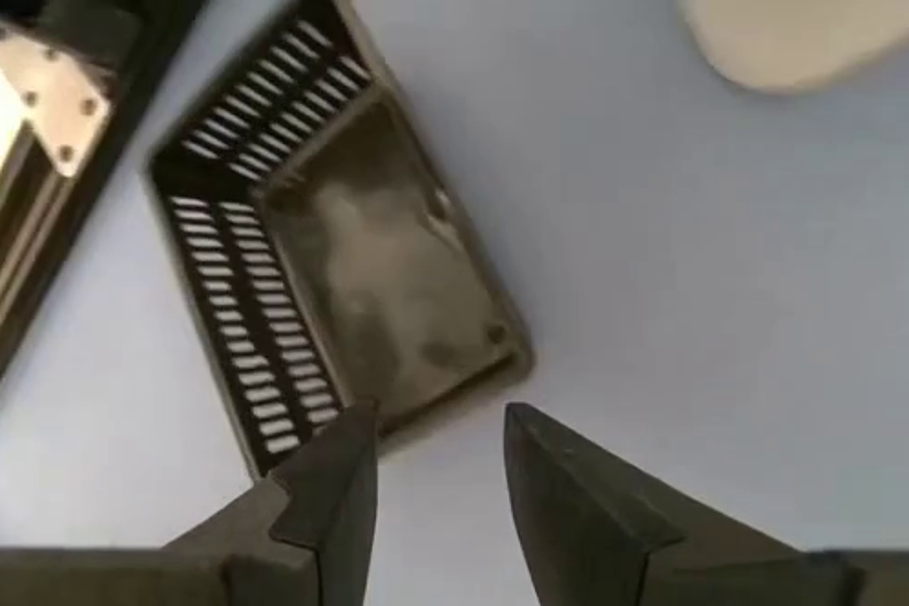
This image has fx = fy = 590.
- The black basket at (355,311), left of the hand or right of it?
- left
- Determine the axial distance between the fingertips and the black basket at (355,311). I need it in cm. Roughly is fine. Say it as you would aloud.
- fourteen centimetres
